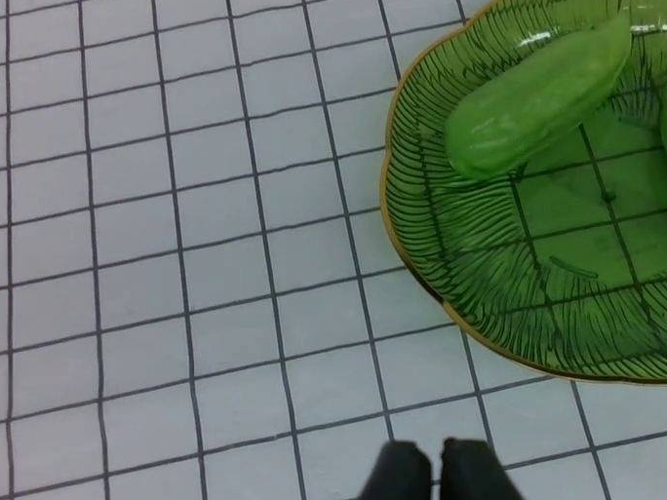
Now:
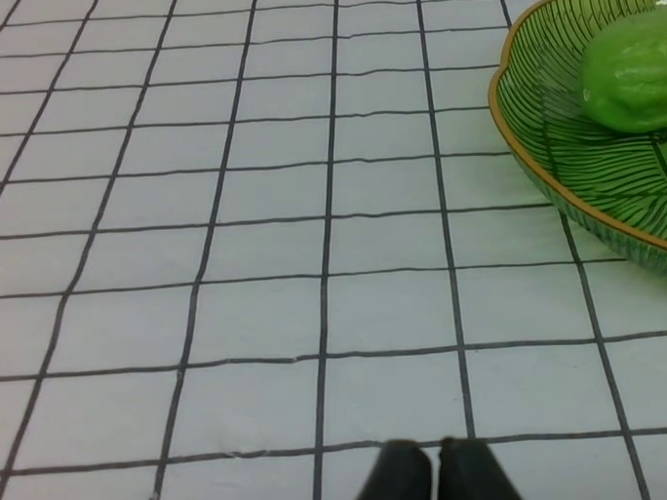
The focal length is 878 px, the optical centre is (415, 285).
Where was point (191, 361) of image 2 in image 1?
[205, 448]
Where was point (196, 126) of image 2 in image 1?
[146, 199]
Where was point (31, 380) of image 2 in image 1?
[100, 479]
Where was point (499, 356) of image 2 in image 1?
[413, 416]
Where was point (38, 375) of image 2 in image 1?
[104, 475]
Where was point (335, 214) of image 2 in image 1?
[278, 291]
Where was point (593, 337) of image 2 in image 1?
[474, 391]
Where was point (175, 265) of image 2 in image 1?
[170, 361]
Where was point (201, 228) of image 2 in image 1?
[179, 319]
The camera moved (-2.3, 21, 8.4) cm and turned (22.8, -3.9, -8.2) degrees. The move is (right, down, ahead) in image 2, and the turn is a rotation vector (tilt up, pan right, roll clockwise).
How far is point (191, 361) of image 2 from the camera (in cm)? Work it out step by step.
Match in image 1: (205, 448)
Lens distortion: small
Without the rotation = (205, 448) rotated by (-22.8, 3.9, 8.2) degrees = (187, 819)
Disparity in y = 819 - 361 = 458 px
Pixels from centre = 819 - 285 = 534 px
Depth = (focal length · move down - pixels from centre · move ahead) / disparity = (878 · 21 - 534 · 8.4) / 458 = (18438 - 4485.6) / 458 = 13952.4 / 458 = 30.5 cm
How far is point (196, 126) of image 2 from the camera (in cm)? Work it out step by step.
Match in image 1: (146, 199)
Lens distortion: small
Without the rotation = (146, 199) rotated by (-22.8, 3.9, 8.2) degrees = (193, 519)
Disparity in y = 519 - 126 = 393 px
Pixels from centre = 519 - 285 = 234 px
Depth = (focal length · move down - pixels from centre · move ahead) / disparity = (878 · 21 - 234 · 8.4) / 393 = (18438 - 1965.6) / 393 = 16472.4 / 393 = 41.9 cm
